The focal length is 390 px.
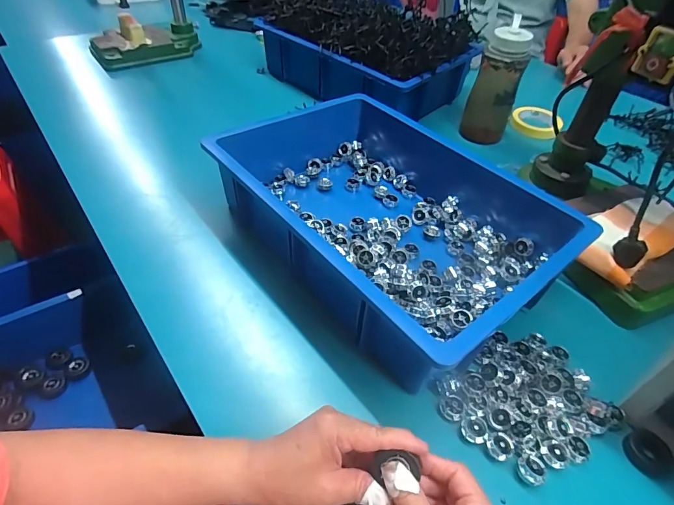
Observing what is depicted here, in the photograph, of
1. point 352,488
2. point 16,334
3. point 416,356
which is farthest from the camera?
point 16,334

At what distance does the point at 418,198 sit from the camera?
67.5cm

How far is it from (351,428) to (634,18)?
0.567 m

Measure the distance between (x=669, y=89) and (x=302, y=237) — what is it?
48.0 centimetres

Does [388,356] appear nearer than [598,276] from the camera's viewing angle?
Yes

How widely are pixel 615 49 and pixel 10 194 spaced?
1488 millimetres

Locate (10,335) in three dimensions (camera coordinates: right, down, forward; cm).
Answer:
(-55.4, 14.1, 66.5)

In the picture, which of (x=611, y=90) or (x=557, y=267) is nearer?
(x=557, y=267)

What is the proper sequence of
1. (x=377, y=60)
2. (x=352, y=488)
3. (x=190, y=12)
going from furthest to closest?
(x=190, y=12)
(x=377, y=60)
(x=352, y=488)

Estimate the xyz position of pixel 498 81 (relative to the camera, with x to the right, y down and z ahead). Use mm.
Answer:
(355, -375, 863)

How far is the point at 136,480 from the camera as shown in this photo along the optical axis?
30.7 cm

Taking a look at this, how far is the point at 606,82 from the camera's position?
21.77 inches

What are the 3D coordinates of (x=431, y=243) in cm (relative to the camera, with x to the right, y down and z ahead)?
(14.2, -1.4, 59.1)

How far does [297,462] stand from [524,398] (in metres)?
0.251

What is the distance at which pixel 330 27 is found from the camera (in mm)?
899

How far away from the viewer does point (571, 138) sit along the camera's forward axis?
2.098 ft

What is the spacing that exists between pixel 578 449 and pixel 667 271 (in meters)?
0.307

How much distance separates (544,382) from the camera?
42.1 cm

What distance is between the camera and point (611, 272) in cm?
51.8

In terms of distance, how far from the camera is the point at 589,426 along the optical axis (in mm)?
404

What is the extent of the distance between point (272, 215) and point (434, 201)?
291 millimetres

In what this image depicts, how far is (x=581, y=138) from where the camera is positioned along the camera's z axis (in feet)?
2.079
